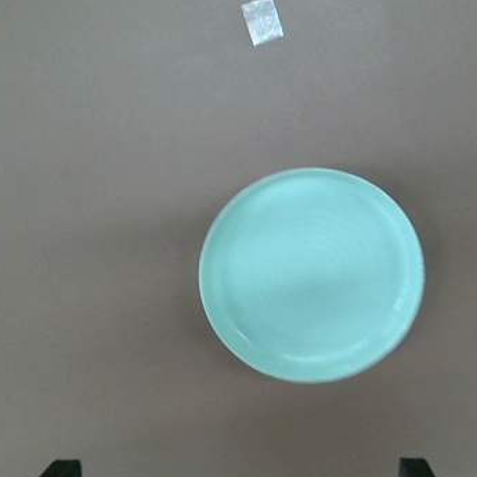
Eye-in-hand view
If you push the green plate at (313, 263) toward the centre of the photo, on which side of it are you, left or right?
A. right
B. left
A.
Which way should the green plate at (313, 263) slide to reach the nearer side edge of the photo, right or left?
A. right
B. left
A.
